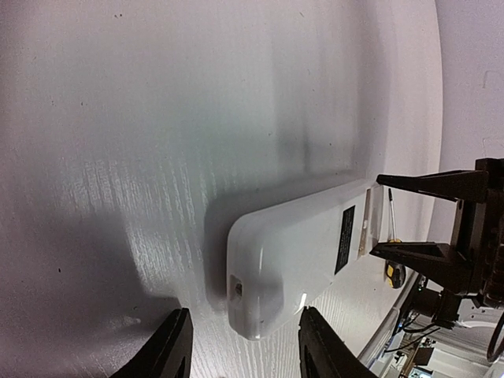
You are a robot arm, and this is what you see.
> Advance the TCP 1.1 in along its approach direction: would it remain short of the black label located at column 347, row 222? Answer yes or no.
Yes
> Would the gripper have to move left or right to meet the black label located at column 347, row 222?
right
